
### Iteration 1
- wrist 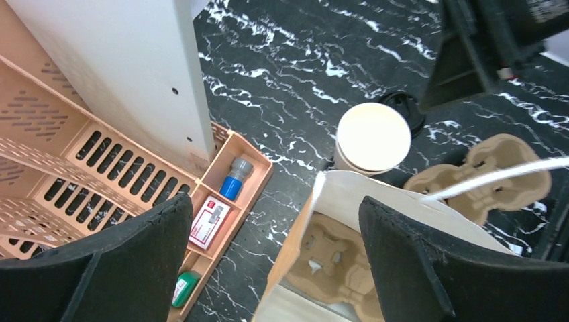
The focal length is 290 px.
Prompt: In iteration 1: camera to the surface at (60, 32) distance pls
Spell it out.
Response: three hundred nine millimetres


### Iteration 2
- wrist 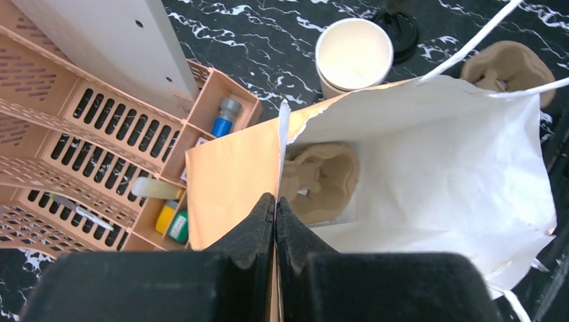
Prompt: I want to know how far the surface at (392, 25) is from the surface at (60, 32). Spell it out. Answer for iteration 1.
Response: five hundred twenty-six millimetres

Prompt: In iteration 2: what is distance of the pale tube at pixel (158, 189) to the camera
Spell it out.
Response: three hundred seventy-two millimetres

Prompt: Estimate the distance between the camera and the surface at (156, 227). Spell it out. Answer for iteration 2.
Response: four hundred thirteen millimetres

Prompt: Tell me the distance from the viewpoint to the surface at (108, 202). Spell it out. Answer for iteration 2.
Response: four hundred fifty-nine millimetres

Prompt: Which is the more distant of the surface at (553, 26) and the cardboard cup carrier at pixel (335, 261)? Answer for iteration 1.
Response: the cardboard cup carrier at pixel (335, 261)

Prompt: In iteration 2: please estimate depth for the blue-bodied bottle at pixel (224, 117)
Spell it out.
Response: four hundred forty-seven millimetres

